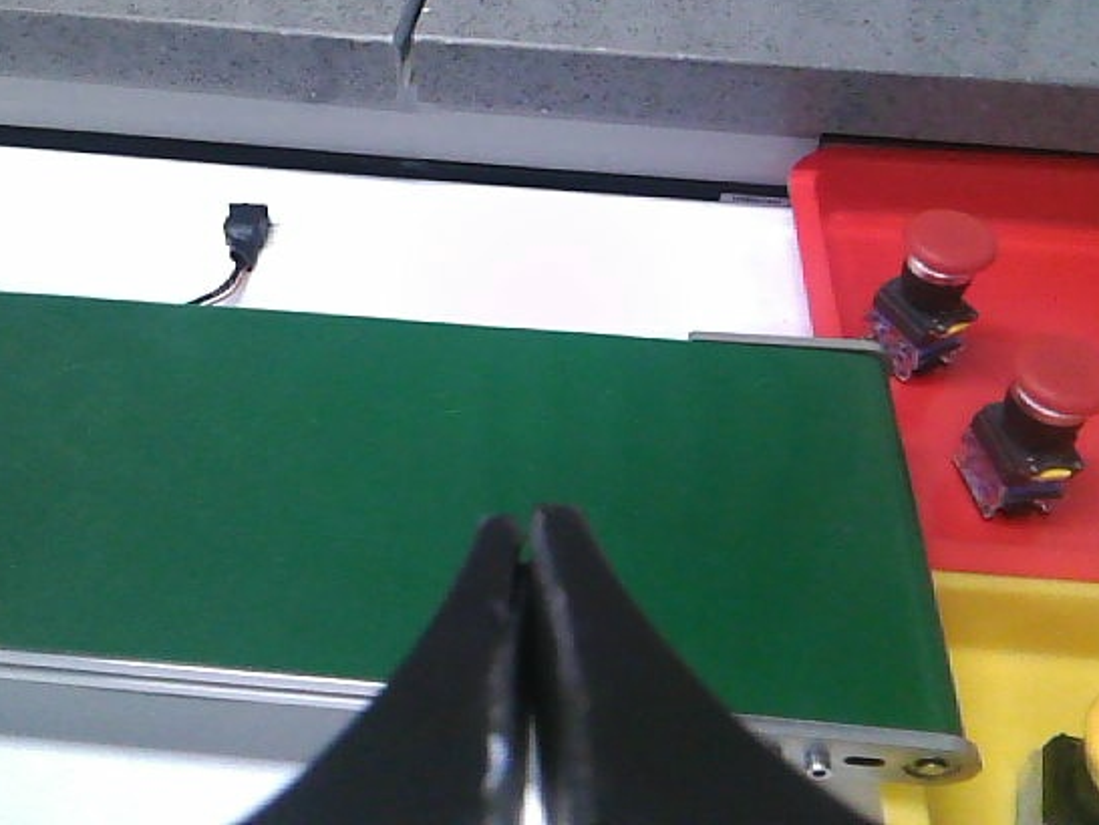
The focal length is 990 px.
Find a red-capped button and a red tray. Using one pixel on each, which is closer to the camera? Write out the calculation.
Red-capped button: at (953, 242), depth ≈ 42.0 cm
Red tray: at (1081, 222), depth ≈ 53.3 cm
Depths: 42.0 < 53.3
Closer: red-capped button
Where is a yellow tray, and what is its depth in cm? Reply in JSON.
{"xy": [1037, 644], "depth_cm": 37.1}
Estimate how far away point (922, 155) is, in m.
0.521
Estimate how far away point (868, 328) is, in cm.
47.6
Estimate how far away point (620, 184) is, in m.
0.577
